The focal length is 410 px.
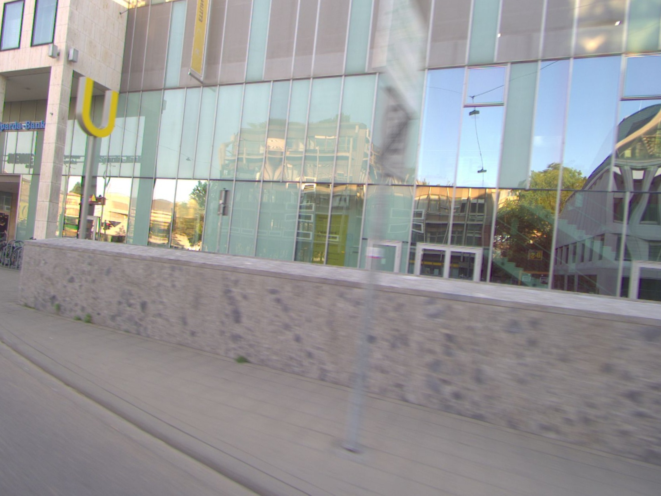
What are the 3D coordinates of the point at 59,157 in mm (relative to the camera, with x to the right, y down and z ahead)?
(-13148, -4203, 19298)

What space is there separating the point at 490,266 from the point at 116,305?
42.8 ft

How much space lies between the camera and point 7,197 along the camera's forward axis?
33.4 meters

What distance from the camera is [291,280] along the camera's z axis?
16.7ft

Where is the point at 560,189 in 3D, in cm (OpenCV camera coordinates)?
(805, -195, 1475)

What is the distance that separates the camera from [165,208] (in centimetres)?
2138

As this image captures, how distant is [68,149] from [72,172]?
1.42 m

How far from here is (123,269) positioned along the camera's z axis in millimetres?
6019

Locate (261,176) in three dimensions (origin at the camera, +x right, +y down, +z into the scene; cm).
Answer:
(-324, -317, 1887)

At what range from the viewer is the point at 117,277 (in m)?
6.03

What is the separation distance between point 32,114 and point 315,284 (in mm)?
28156

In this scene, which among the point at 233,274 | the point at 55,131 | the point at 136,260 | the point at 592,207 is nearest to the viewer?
the point at 233,274

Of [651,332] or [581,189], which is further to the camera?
[581,189]

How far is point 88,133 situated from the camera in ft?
26.0

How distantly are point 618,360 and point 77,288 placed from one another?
7125 millimetres

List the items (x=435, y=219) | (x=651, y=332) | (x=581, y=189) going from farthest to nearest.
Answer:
(x=435, y=219) > (x=581, y=189) > (x=651, y=332)

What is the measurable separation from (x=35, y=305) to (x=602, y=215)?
45033 mm

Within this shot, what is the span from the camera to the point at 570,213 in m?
54.3

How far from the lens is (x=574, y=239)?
160ft

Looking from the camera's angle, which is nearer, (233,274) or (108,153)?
(233,274)

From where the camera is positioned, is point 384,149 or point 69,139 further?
point 69,139

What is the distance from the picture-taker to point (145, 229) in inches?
830

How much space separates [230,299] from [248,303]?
278mm
